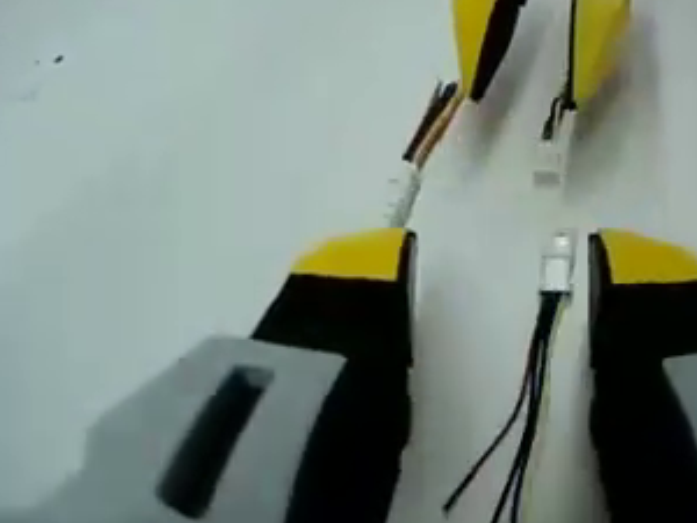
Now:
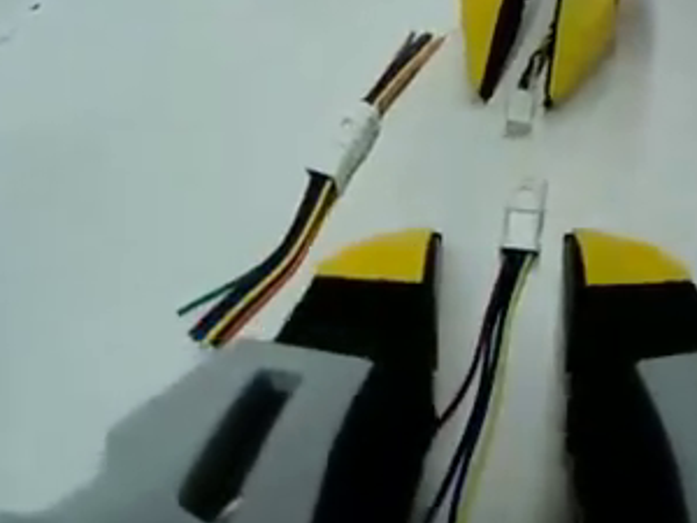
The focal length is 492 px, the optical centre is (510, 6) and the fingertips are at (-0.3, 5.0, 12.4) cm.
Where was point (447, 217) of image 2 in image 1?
[481, 259]
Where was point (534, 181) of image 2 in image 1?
[567, 228]
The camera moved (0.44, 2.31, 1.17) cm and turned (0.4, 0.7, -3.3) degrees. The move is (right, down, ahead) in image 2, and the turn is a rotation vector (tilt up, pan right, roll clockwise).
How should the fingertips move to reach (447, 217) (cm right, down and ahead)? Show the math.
Match in image 1: (481, 259)
Lens distortion: too large to triangulate
Estimated depth ≈ 13.5 cm
Right of the camera ≈ -1.9 cm
Down from the camera ≈ 6.2 cm
Offset = (right, down, depth) − fingertips = (-1.9, 6.2, 13.5) − (-0.3, 5.0, 12.4) = (-1.6, 1.2, 1.1) cm
Between the fingers? maybe
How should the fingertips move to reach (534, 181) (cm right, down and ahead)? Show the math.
Match in image 1: (567, 228)
Lens distortion: too large to triangulate
Estimated depth ≈ 14.7 cm
Right of the camera ≈ 0.7 cm
Down from the camera ≈ 5.5 cm
Offset = (right, down, depth) − fingertips = (0.7, 5.5, 14.7) − (-0.3, 5.0, 12.4) = (1.0, 0.5, 2.3) cm
Between the fingers? no
